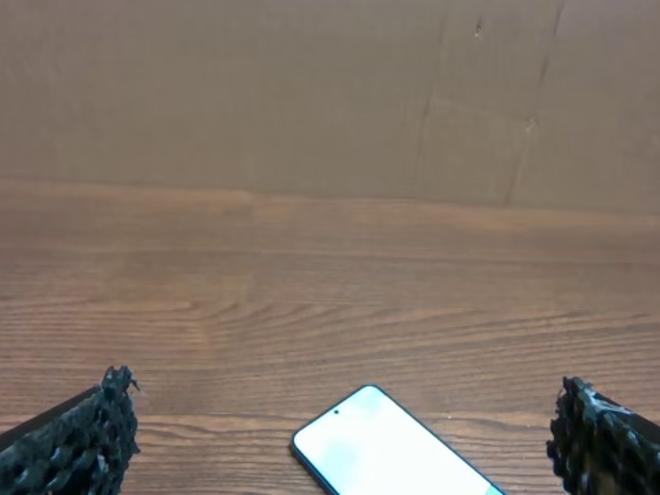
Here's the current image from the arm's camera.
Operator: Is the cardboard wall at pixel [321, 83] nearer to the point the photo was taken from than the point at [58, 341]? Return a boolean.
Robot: false
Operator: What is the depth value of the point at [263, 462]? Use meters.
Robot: 0.269 meters
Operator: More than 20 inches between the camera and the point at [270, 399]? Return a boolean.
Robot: false
